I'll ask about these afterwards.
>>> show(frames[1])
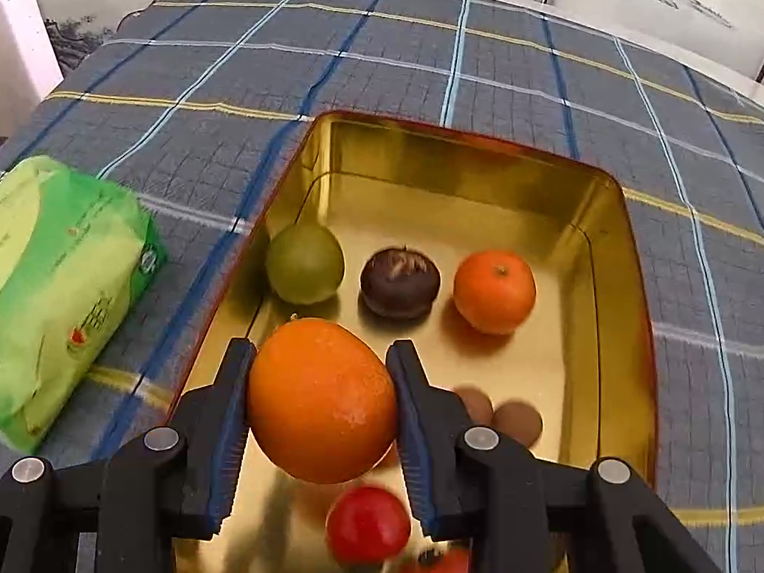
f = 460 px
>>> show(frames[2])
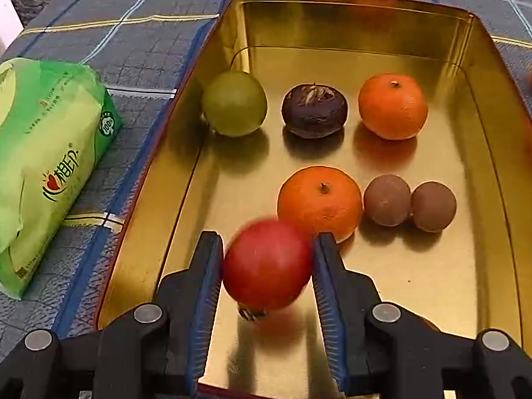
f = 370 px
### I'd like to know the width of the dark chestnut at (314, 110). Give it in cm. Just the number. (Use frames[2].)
3.8

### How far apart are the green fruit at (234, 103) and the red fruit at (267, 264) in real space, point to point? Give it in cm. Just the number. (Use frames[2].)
11.6

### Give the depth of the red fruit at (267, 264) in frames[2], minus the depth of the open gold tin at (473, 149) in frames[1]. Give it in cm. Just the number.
-13.9

